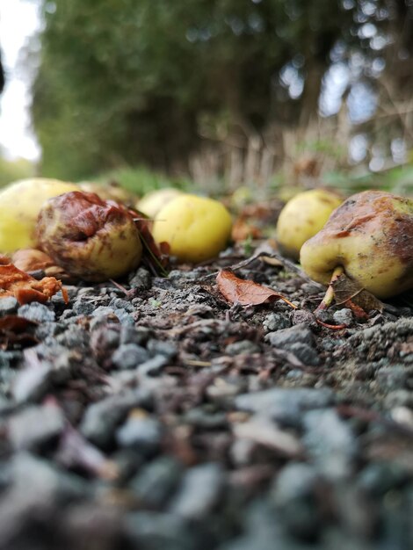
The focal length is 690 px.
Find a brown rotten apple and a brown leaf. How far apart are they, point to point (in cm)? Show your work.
Brown rotten apple: pixel (89, 235), depth ≈ 37.2 cm
Brown leaf: pixel (245, 291), depth ≈ 34.5 cm
Offset in the image plane ≈ 8.8 cm
Depth offset = 37.2 - 34.5 = 2.7 cm
Straight-line distance = √(offset in the image plane² + depth offset²) = √(8.8² + 2.7²) = 9.2 cm
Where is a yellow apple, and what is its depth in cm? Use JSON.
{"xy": [193, 227], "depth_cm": 44.0}
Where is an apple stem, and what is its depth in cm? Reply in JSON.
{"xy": [330, 289], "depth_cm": 34.8}
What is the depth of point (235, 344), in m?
0.29
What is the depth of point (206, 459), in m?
0.23
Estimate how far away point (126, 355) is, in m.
0.27
